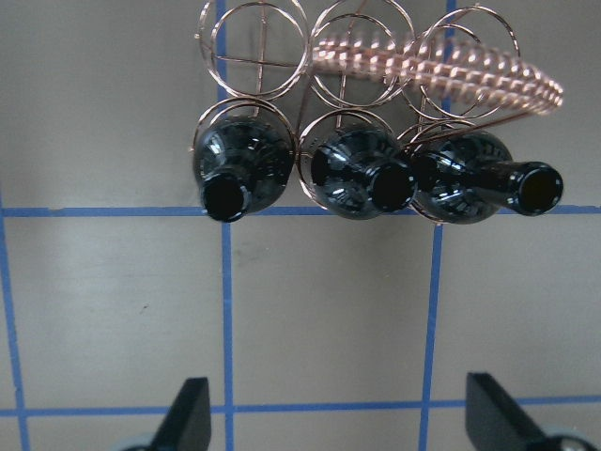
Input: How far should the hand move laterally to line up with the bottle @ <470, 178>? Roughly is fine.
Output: 0.10 m to the right.
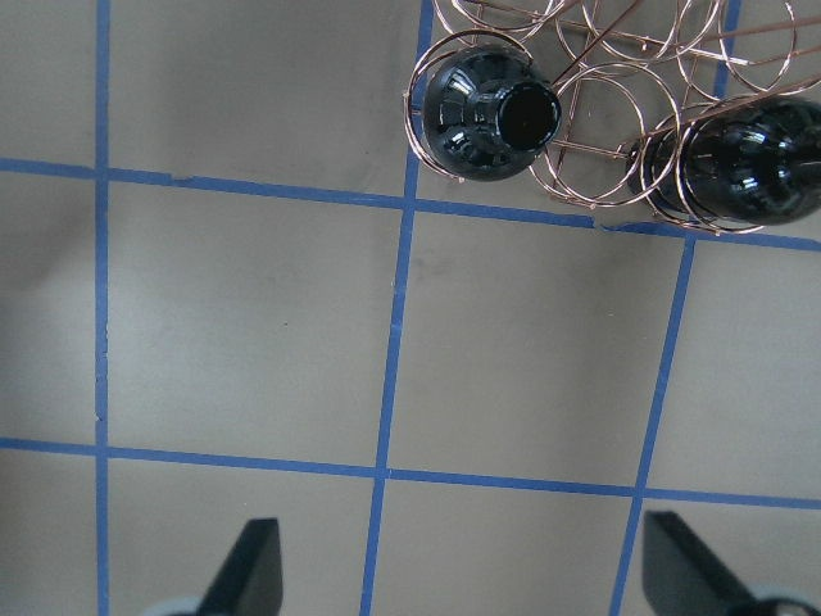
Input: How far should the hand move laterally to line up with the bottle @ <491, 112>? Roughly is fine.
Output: 0.02 m to the right.
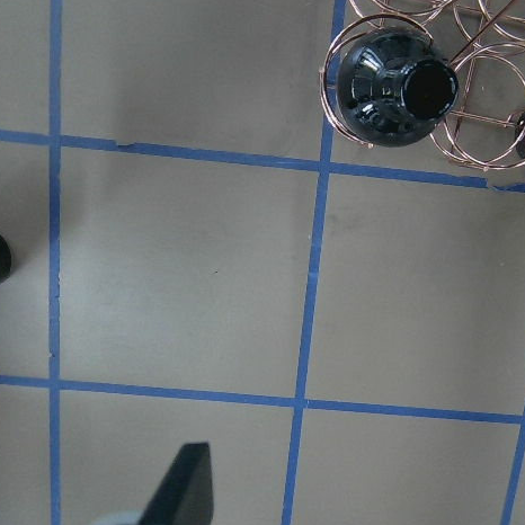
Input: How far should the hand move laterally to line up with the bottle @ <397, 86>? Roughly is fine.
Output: 0.02 m to the right.
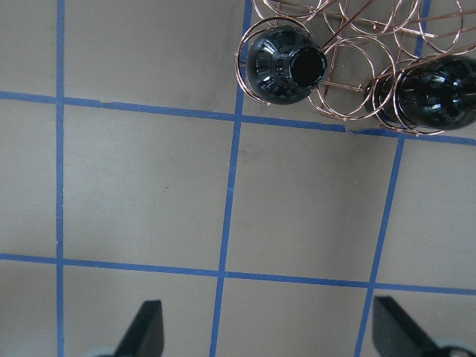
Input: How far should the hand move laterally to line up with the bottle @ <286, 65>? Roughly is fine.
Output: 0.02 m to the right.
